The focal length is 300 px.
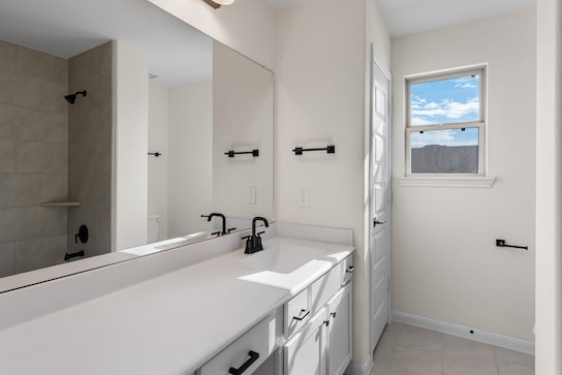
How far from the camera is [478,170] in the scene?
2.51 m

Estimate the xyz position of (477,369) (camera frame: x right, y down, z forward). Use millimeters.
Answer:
(1330, 1233, 2132)

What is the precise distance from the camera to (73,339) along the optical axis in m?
0.78

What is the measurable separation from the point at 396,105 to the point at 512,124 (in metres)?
0.85

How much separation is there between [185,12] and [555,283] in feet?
5.83

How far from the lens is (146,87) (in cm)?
126

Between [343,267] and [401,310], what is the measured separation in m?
1.37

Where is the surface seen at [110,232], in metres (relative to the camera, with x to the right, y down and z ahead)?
(-0.68, 0.18, 1.13)

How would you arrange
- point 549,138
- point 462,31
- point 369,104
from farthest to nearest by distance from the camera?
point 462,31 > point 369,104 > point 549,138

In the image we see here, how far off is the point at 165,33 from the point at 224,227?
1.09m

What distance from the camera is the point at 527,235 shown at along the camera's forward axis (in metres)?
2.34

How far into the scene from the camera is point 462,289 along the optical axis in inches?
100

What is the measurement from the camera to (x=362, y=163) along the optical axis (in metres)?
1.93

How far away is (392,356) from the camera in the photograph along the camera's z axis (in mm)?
2238

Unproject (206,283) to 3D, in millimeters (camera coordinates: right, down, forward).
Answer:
(-314, 397, 1223)

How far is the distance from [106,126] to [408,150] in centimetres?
245

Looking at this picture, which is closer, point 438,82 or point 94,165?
point 94,165

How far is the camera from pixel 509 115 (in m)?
2.34

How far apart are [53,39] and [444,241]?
2.86m

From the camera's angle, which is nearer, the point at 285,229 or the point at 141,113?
the point at 141,113

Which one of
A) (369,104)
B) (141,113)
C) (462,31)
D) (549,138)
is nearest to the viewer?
(549,138)

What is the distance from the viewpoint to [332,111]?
2007 mm

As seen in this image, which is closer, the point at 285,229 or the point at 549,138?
the point at 549,138
